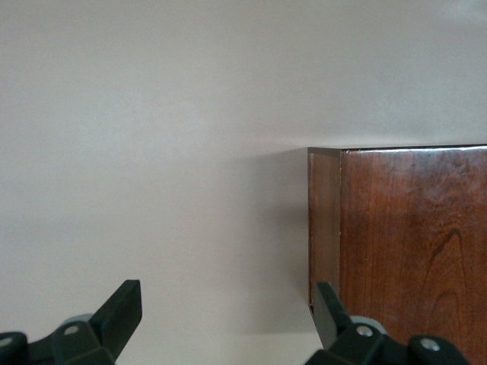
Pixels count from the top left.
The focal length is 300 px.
Starting from the current fingertip position, how should the arm move in the gripper frame to reach the wooden box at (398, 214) in cm? 21.5 right, then 0.3 up, then 23.1 forward
